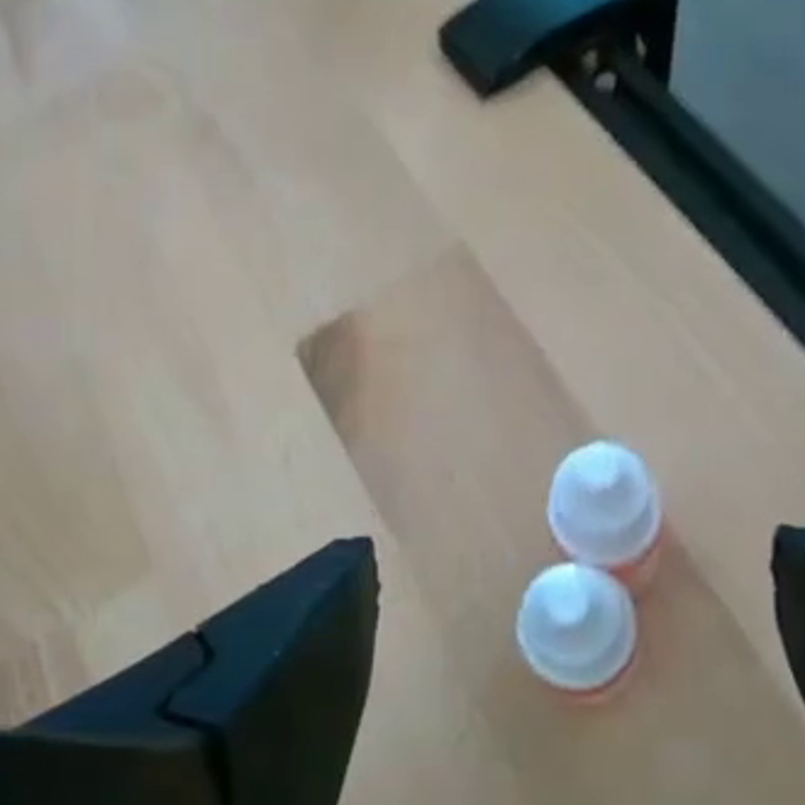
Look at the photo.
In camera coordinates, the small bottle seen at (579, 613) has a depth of 106mm.
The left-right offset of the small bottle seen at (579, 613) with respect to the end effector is 1mm right.
